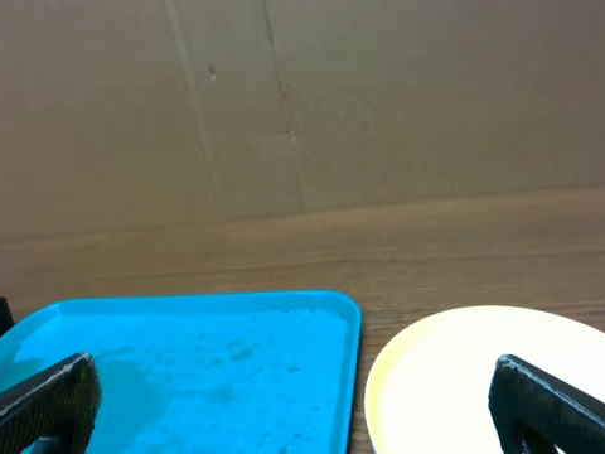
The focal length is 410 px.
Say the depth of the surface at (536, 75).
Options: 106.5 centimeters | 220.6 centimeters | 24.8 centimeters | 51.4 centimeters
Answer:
51.4 centimeters
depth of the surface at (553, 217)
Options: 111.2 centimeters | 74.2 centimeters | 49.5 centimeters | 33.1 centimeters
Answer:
49.5 centimeters
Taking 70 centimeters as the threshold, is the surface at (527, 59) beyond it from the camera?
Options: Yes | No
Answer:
No
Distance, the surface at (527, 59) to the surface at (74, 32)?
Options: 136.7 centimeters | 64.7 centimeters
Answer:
64.7 centimeters
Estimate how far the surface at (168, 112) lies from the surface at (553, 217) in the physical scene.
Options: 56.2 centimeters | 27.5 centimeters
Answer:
56.2 centimeters
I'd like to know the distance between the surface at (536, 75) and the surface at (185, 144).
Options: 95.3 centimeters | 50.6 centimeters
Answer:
50.6 centimeters
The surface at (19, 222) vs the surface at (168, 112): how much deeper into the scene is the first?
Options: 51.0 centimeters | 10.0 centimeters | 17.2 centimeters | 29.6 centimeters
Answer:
17.2 centimeters
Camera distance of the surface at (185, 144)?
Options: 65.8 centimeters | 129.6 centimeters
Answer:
65.8 centimeters
